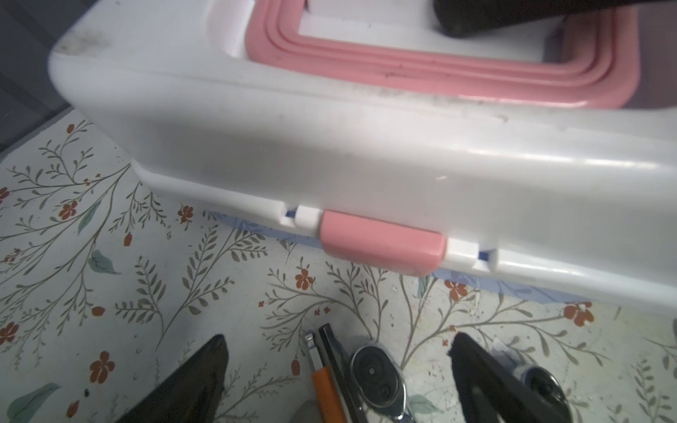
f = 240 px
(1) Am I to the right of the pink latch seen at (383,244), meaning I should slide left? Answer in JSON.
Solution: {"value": false}
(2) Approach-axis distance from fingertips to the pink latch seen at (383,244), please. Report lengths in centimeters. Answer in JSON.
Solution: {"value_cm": 1.0}
